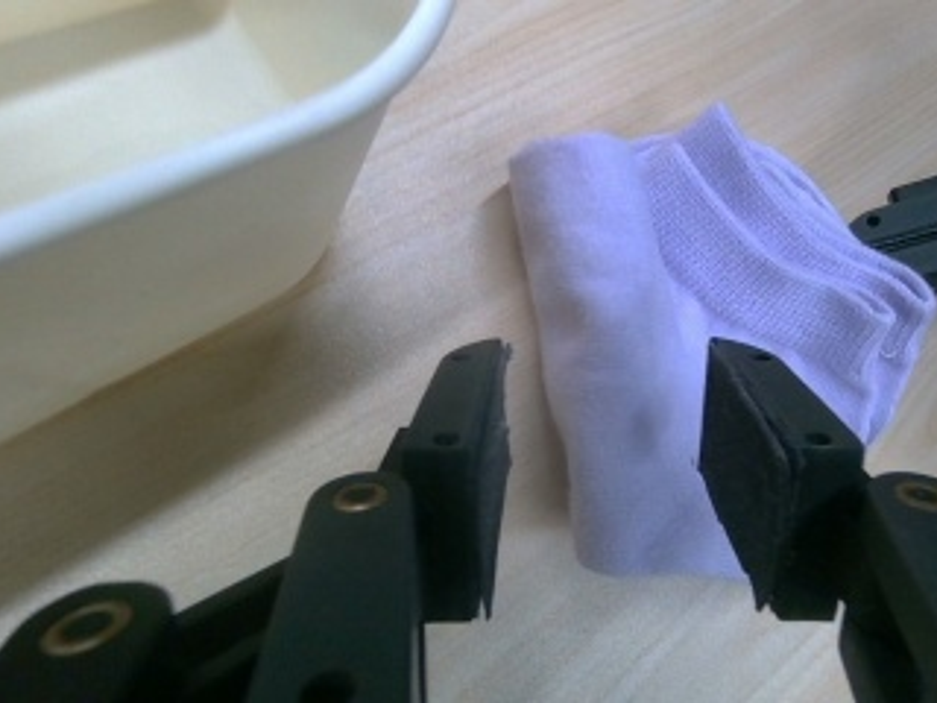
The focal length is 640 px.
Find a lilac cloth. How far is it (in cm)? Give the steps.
Location: (689, 241)
Opposite edges: (546, 377), (931, 301)
Size in the image = √((931 − 546)² + (377 − 301)²) = 392 px
True size ≈ 8.4 cm
Depth = focal length × true size / size in the image = 640 × 8.4 / 392 = 13.7 cm
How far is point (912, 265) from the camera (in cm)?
15.5
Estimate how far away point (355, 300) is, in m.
0.128
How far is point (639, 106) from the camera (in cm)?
16.3
